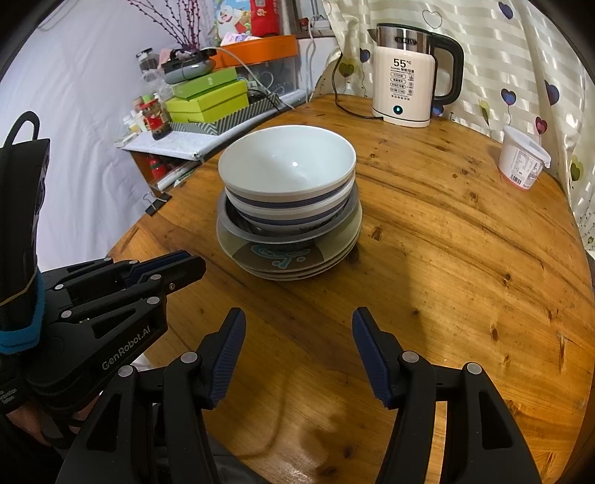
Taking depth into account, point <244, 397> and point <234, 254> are 12.7 centimetres apart.
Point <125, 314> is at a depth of 8.3 centimetres.
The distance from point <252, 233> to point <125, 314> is 11.7 centimetres.
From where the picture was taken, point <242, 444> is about 13.3 centimetres away.
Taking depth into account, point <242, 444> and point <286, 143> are 28.0 centimetres apart.
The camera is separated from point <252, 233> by 18.2 centimetres.
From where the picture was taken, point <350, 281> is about 21.3 centimetres away.
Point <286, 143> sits 21.3 centimetres from the camera.
